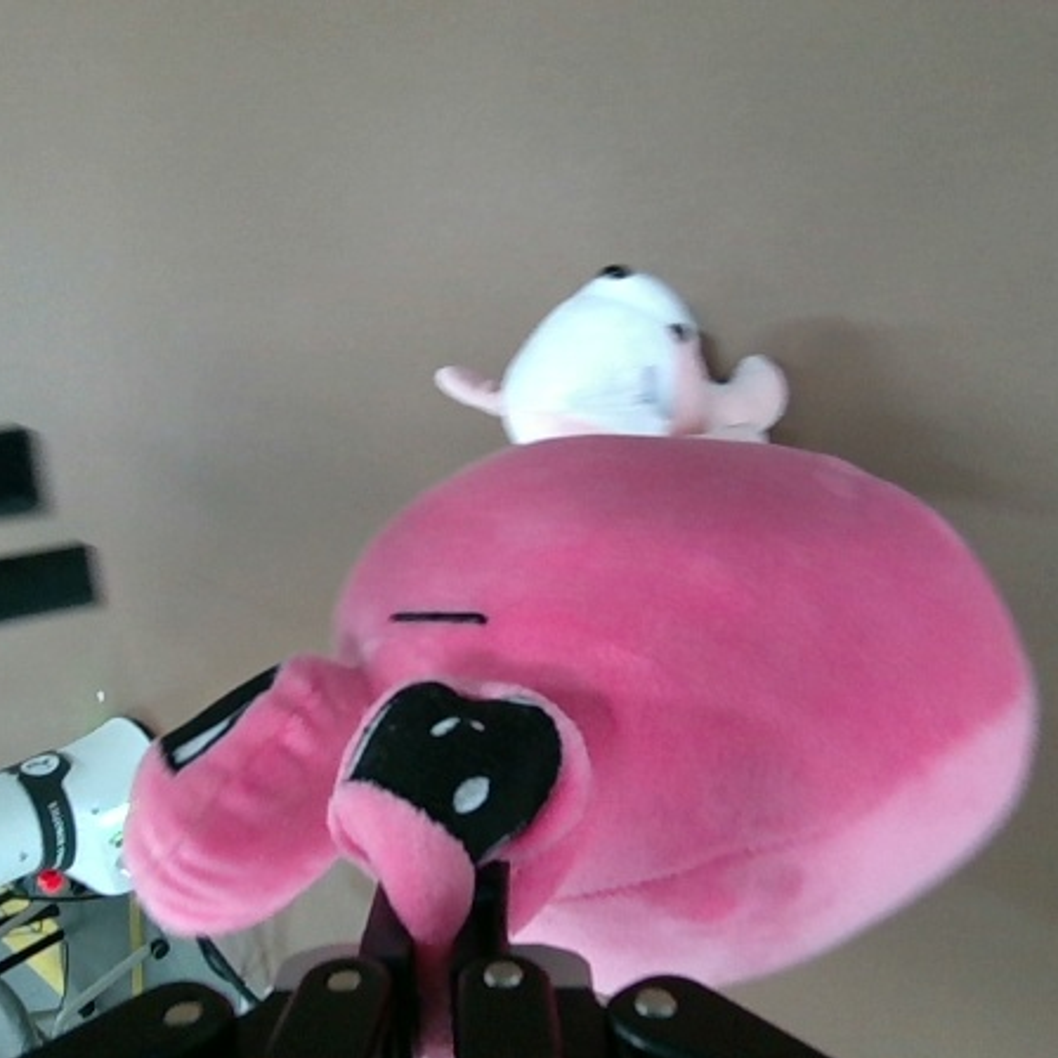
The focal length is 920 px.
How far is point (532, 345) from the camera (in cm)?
45.4
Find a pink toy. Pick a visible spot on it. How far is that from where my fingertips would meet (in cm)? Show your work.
Where the fingertips would meet: pixel (446, 903), depth ≈ 16.4 cm
Pink toy: pixel (697, 683), depth ≈ 18.6 cm
Ahead = object depth - fingertip depth = 18.6 - 16.4 = 2.2 cm
Right of the fingertips ≈ 5.0 cm
Down from the fingertips ≈ -3.7 cm
Distance = √(ahead² + right² + down²) = √(2.2² + 5.0² + (-3.7)²) = 6.6 cm
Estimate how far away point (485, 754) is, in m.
0.152
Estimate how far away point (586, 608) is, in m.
0.197
